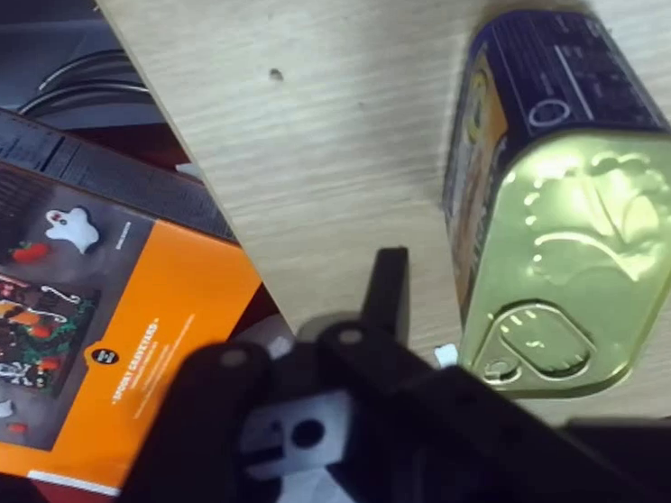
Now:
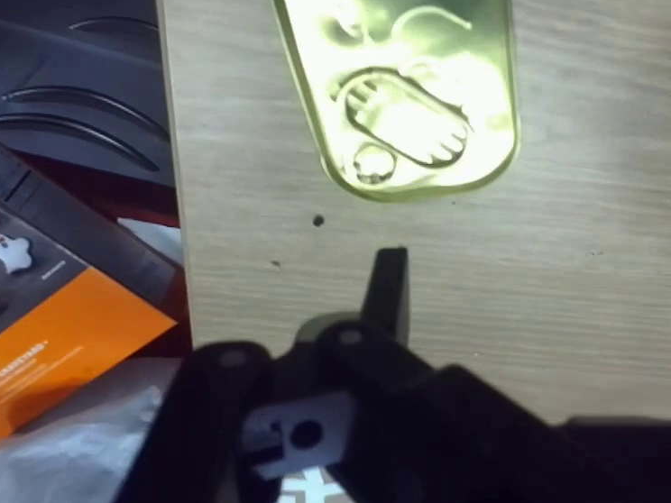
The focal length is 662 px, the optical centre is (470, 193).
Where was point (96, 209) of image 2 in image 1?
[150, 162]
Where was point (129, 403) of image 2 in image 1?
hidden
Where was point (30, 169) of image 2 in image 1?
[64, 136]
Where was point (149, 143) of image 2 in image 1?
hidden
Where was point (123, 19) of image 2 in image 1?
out of view
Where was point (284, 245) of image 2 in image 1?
[270, 39]
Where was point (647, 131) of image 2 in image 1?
out of view
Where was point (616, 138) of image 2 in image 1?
out of view
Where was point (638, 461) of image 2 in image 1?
on the gripper
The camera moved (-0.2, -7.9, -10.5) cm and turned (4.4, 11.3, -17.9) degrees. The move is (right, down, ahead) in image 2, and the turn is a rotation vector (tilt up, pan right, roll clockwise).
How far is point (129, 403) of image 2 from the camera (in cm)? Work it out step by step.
Same point in image 1: hidden, so can't triangulate
Depth ≈ 54.9 cm
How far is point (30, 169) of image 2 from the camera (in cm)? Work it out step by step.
Same point in image 1: (64, 136)
Lens distortion: small
Without the rotation = (64, 136) rotated by (-4.4, -11.3, 17.9) degrees = (-97, 20)
Shift in y = 20 - 169 = -149 px
Pixels from centre = 20 - 193 = -173 px
Depth = (focal length × move down - pixels from centre × move ahead) / shift = (662 × (-7.9) - (-173) × (-10.5)) / (-149) = (-5229.8 - 1816.5) / (-149) = -7046.3 / (-149) = 47.3 cm
